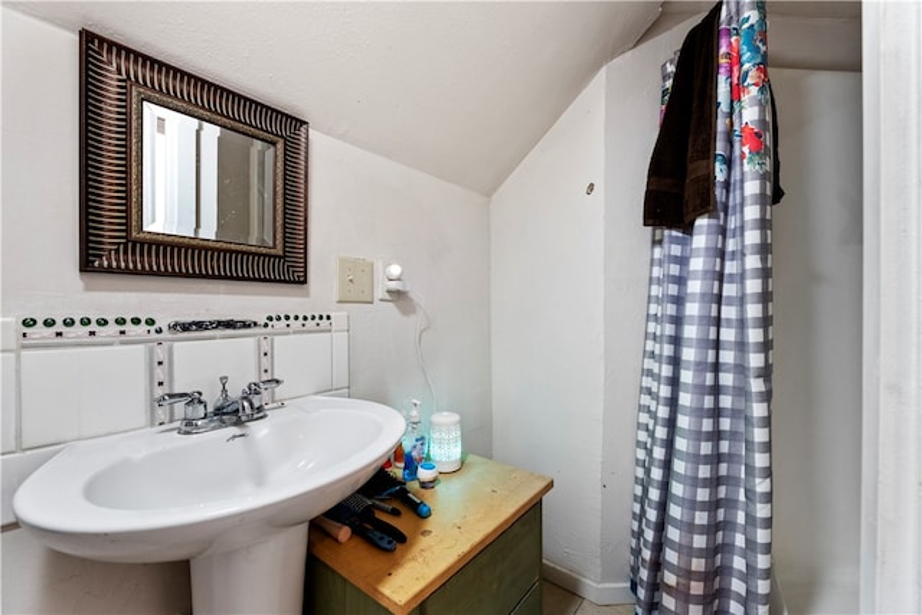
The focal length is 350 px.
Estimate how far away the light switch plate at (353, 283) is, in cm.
99.6
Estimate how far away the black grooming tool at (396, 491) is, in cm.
83.9
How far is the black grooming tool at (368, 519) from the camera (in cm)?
73.0
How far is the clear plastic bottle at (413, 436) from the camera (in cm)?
104.1
